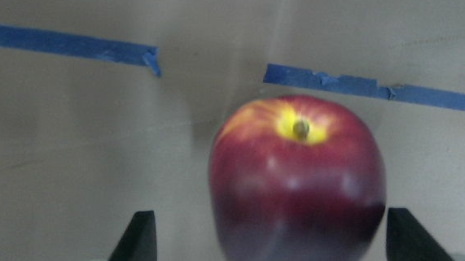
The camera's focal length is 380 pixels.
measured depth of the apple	5.2 inches
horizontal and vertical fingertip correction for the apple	right: 0.3 inches, up: 1.1 inches
